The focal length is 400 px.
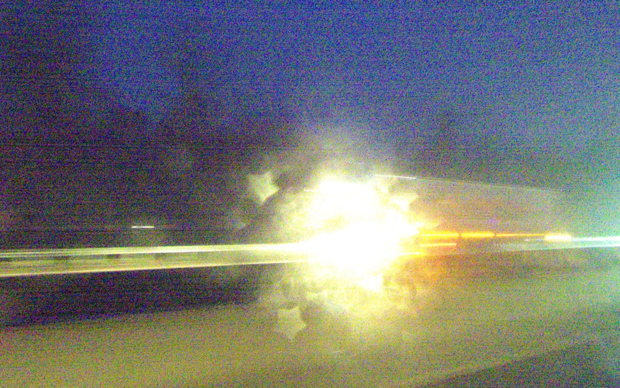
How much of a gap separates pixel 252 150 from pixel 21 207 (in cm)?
1387

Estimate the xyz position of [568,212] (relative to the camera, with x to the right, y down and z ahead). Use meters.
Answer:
(17.62, 1.17, 26.33)

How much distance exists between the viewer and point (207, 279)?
408 cm

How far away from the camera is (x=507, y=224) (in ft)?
76.8

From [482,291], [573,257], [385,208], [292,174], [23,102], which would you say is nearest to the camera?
[482,291]

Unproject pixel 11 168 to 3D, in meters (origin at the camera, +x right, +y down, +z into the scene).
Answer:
(-17.32, -1.41, 24.76)

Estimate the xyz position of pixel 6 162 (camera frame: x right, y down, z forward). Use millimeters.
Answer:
(-17386, -1687, 24468)

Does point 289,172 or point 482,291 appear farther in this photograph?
point 289,172

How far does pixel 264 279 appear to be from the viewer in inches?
159

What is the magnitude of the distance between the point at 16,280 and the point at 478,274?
15.5ft

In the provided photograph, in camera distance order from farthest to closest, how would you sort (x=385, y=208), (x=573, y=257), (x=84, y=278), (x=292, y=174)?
1. (x=292, y=174)
2. (x=385, y=208)
3. (x=573, y=257)
4. (x=84, y=278)

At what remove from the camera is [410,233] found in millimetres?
20513

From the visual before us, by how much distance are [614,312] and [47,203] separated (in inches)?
1085

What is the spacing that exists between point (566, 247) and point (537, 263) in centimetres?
266

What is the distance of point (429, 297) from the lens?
384 cm

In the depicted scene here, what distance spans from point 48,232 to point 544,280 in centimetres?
3077

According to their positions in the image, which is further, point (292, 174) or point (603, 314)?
point (292, 174)

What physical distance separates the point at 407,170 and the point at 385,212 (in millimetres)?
2802

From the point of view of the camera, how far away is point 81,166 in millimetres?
24760

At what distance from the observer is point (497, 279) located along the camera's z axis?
14.3 feet

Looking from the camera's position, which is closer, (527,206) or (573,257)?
(573,257)

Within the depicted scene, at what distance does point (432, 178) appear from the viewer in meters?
20.9

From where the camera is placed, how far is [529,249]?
6.83m
